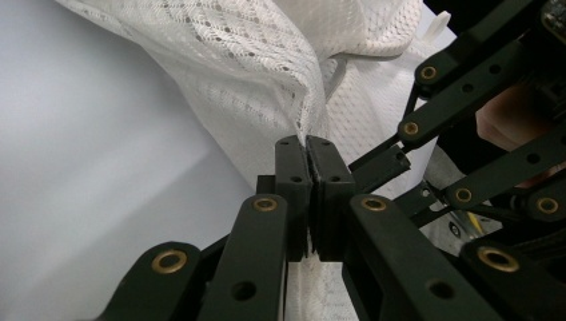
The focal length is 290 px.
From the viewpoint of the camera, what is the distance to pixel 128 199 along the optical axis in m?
0.130

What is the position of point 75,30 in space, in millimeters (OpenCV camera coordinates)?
(-108, -68, 149)

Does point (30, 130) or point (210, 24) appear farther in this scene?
point (30, 130)

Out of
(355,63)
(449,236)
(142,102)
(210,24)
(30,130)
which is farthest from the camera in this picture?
(449,236)

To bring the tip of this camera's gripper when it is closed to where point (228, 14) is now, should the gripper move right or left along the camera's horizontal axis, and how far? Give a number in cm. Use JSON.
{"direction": "left", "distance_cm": 2.9}

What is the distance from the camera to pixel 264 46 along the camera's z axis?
4.00 inches

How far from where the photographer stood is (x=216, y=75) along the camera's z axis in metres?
0.111

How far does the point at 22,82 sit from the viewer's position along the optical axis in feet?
0.419

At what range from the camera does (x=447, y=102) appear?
4.05 inches

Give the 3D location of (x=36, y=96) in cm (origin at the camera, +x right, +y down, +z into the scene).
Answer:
(-11.0, -2.8, 12.8)

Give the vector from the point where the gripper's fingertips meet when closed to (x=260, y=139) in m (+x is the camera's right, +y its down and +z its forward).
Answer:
(-0.019, -0.011, 0.011)

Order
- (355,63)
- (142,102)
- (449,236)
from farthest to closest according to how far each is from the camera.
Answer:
(449,236) > (355,63) > (142,102)

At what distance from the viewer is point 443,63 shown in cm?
10.6

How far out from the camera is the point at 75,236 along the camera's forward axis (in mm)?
115

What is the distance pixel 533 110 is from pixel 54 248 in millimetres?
209

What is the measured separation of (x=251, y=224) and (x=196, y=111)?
99 millimetres

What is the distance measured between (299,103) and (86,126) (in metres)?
0.101

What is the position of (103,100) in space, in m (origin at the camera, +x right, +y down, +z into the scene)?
(-0.089, -0.029, 0.142)

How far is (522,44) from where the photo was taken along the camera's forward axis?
95mm

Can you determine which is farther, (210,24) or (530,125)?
(530,125)

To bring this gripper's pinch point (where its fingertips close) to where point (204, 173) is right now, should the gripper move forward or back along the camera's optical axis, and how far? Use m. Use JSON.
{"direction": "forward", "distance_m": 0.041}

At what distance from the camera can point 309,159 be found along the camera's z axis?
0.095 meters

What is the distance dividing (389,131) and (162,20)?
7.50 inches

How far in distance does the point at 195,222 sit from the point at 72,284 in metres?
0.051

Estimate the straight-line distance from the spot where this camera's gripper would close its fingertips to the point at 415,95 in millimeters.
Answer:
53

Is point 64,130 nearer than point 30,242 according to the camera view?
No
